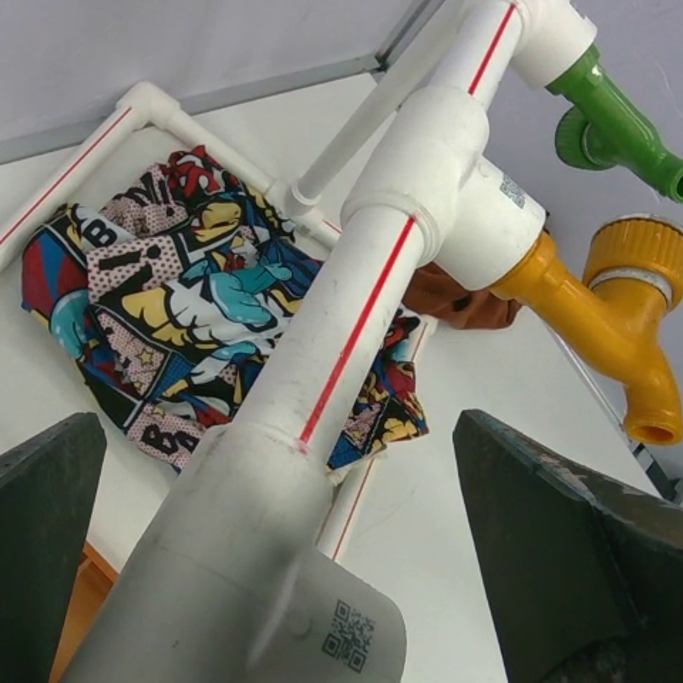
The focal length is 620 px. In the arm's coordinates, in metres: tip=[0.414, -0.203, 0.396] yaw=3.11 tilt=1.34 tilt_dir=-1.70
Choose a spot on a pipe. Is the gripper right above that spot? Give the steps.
Pipe: pixel (342, 342)
Spot straight below the gripper: (276, 420)
Gap right in the image ≈ 0.015 m
Gap up in the image ≈ 0.021 m
Image right, in the arm's axes = (cos(yaw), sin(yaw)) = (cos(3.11), sin(3.11)) = (-1.000, 0.032)
Image up, in the arm's axes = (-sin(yaw), cos(yaw)) = (-0.032, -1.000)
Move = gap right × image right + gap up × image up = 0.015 × (-1.000, 0.032) + 0.021 × (-0.032, -1.000) = (-0.016, -0.021) m
Target = tip + move = (0.414, -0.203) + (-0.016, -0.021) = (0.398, -0.224) m
Distance to move = √((-0.016)² + (-0.021)²) = 0.026 m
Lined up (within 0.02 m)? 0.026 ≥ 0.02, so no
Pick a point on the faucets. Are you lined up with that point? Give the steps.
Faucets: pixel (584, 320)
Spot straight below the gripper: (276, 420)
Gap right in the image ≈ 0.122 m
Gap up in the image ≈ 0.055 m
Image right, in the arm's axes = (cos(yaw), sin(yaw)) = (cos(3.11), sin(3.11)) = (-1.000, 0.032)
Image up, in the arm's axes = (-sin(yaw), cos(yaw)) = (-0.032, -1.000)
Move = gap right × image right + gap up × image up = 0.122 × (-1.000, 0.032) + 0.055 × (-0.032, -1.000) = (-0.124, -0.051) m
Target = tip + move = (0.414, -0.203) + (-0.124, -0.051) = (0.290, -0.254) m
Distance to move = √((-0.124)² + (-0.051)²) = 0.134 m
Lined up (within 0.02 m)? 0.134 ≥ 0.02, so no
